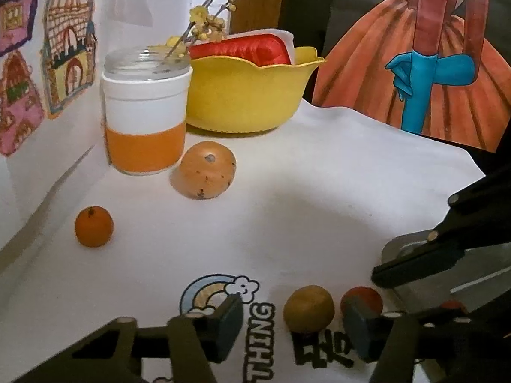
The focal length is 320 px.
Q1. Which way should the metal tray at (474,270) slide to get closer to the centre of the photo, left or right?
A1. left

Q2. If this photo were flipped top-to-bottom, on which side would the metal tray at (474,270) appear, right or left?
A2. right

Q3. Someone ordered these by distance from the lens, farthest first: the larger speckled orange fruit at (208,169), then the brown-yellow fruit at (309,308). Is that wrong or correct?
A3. correct

